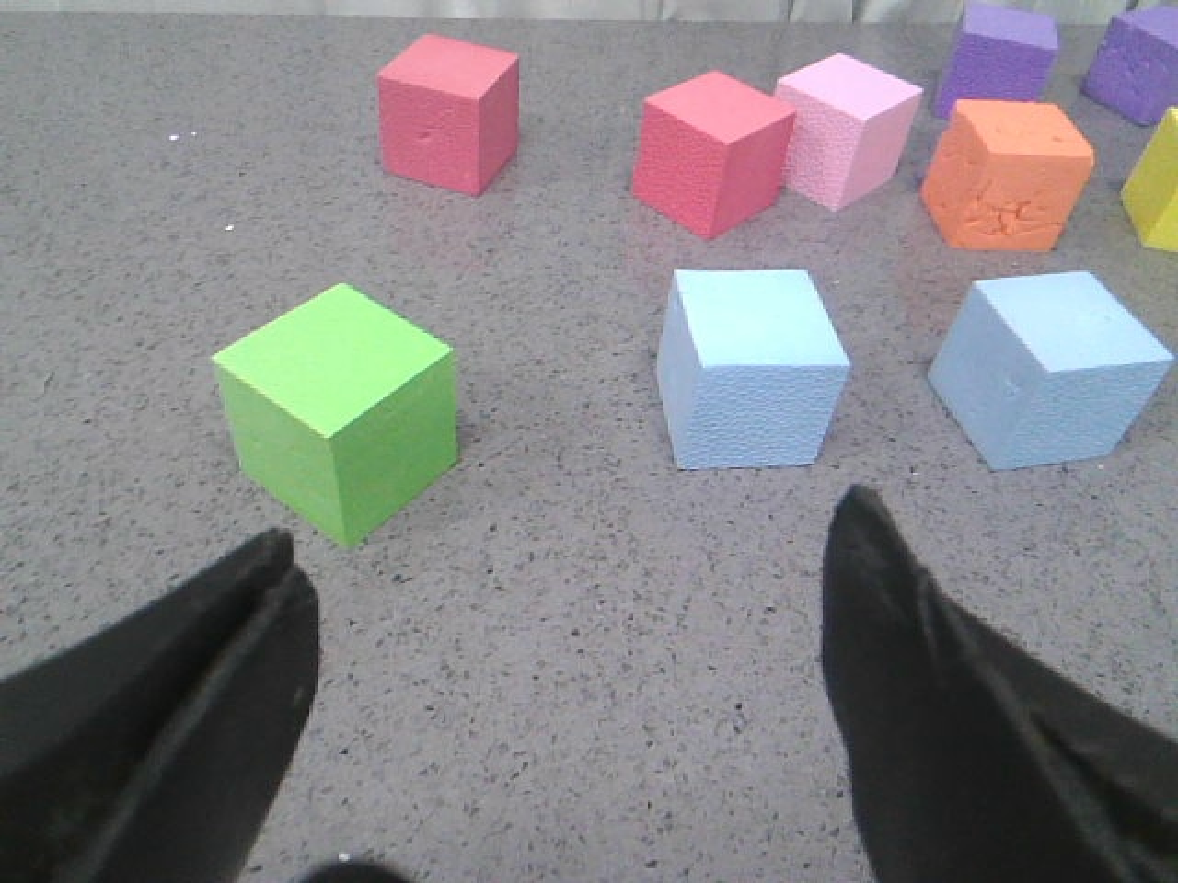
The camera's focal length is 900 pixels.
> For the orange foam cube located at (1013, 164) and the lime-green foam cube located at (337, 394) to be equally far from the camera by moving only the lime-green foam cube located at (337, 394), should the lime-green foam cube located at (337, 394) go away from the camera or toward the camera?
Away from the camera.
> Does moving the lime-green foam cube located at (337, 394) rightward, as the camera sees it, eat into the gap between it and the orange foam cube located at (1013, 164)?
Yes.
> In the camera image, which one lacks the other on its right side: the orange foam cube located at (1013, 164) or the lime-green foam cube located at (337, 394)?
The orange foam cube.
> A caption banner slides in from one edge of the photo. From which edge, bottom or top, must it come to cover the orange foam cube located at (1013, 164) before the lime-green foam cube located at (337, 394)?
Top.
